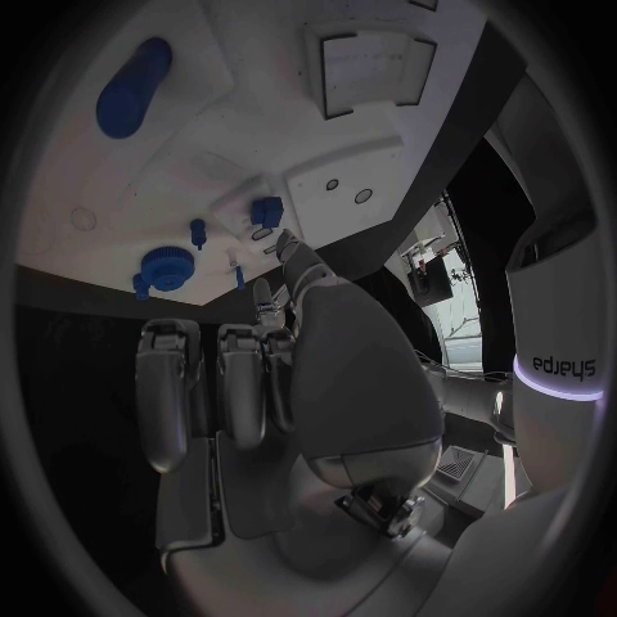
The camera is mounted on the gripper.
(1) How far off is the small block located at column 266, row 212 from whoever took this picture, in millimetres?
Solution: 132 millimeters
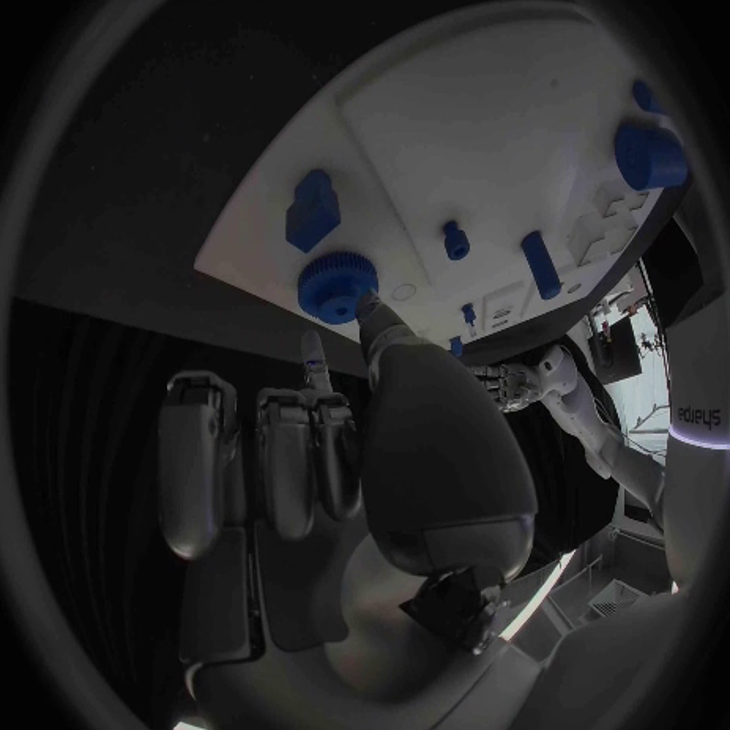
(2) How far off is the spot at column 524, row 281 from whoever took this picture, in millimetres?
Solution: 193 millimeters
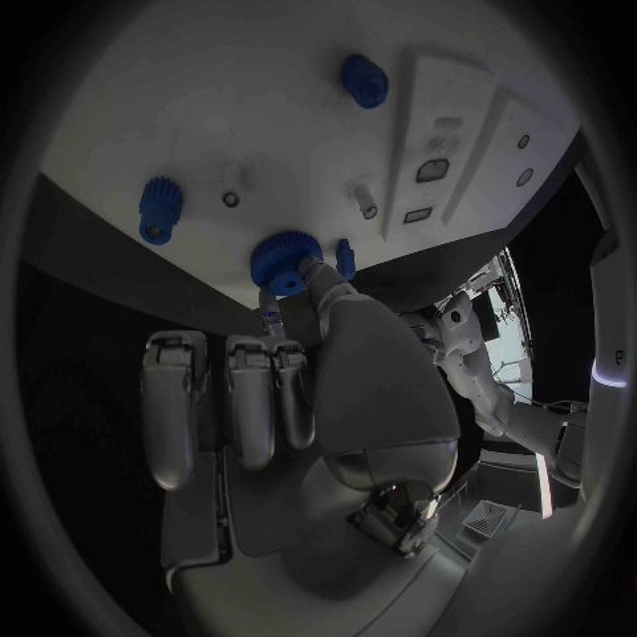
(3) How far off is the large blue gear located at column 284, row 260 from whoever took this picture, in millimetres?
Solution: 129 millimeters
